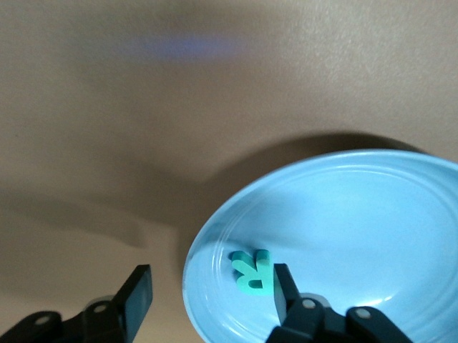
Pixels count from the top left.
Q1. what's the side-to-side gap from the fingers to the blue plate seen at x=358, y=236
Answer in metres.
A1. 0.090 m to the right.

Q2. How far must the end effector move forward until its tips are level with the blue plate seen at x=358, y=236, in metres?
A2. 0.009 m.

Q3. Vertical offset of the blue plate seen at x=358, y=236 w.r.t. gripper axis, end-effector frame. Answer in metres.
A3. 0.019 m up.

